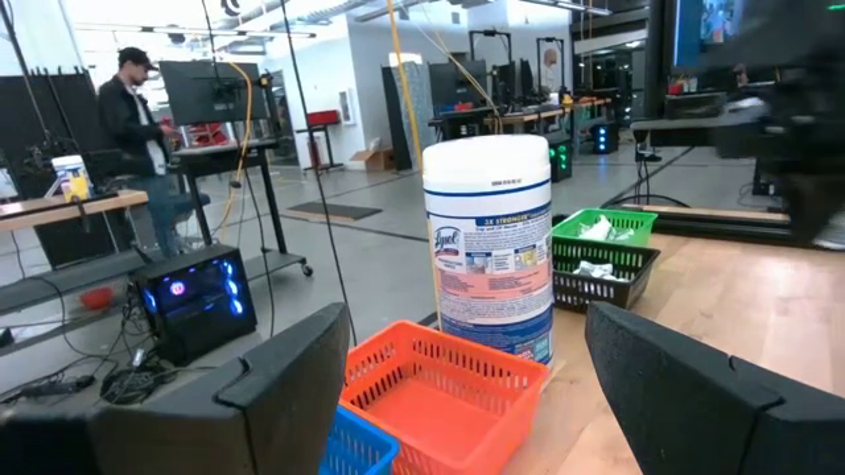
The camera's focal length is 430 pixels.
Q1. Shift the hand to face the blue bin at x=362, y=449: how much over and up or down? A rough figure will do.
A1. left 5 cm, down 16 cm

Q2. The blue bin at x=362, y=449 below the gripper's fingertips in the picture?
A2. yes

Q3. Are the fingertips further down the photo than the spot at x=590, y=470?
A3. no

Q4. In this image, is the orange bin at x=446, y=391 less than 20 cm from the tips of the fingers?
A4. no

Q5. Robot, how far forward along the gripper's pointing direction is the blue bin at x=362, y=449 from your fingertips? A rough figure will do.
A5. 11 cm

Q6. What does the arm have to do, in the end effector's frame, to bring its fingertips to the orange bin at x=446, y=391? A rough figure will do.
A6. right 1 cm, down 20 cm, forward 21 cm

